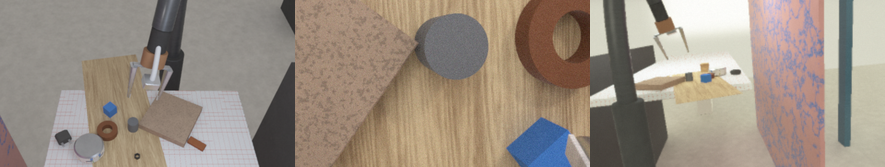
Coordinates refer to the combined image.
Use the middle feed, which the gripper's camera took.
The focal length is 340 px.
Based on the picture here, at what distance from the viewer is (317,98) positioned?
17.2 centimetres

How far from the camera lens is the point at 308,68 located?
169mm

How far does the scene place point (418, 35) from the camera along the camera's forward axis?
0.188m

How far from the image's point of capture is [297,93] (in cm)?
17.0

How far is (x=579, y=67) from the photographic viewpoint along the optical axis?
0.676 feet

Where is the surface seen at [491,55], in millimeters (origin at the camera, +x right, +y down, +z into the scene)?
(31, -17, 213)

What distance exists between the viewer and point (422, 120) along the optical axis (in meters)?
0.209

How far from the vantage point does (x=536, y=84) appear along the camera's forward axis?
0.730 ft

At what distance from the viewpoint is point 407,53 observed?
0.585ft

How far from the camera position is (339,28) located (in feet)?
0.556
